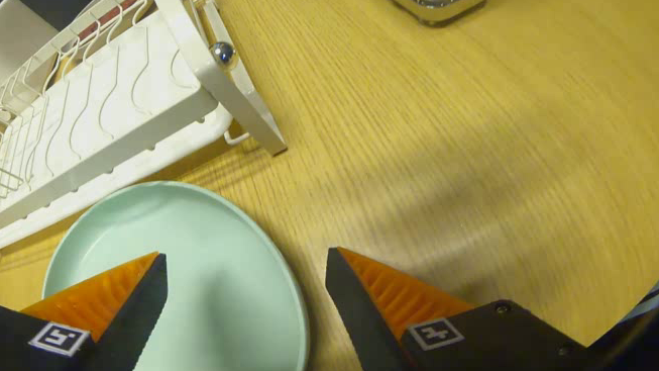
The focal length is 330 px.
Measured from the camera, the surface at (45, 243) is 9.1 inches away.
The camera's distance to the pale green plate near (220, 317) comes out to 6.4 inches.
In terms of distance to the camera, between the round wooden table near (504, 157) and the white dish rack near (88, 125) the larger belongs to the white dish rack.
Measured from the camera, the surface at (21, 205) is 6.6 inches away.
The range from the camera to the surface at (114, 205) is 7.6 inches.
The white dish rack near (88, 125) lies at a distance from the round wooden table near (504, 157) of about 13.9 inches.
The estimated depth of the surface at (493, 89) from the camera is 7.3 inches.
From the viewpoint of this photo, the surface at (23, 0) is 14.3 inches away.
